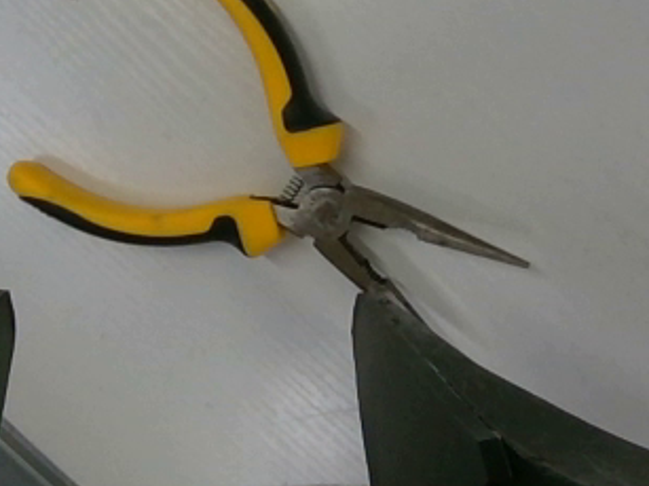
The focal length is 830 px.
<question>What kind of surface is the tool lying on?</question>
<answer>It is lying on a plain, light-coloured flat surface.</answer>
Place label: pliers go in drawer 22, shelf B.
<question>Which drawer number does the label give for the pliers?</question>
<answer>Drawer 22</answer>
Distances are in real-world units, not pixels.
<question>Say how far the spot at pixel (119, 170) is from the spot at pixel (639, 229).</question>
<answer>0.158 m</answer>
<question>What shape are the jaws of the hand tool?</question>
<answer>The jaws are long and narrow, tapering to a point.</answer>
<question>How far into the scene is the spot at pixel (199, 229), counting from the camera?</question>
<answer>0.247 m</answer>
<question>distance the yellow-handled pliers seen at (286, 75) and the spot at pixel (144, 349)</question>
<answer>0.107 m</answer>
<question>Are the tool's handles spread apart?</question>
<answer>Yes, they are open.</answer>
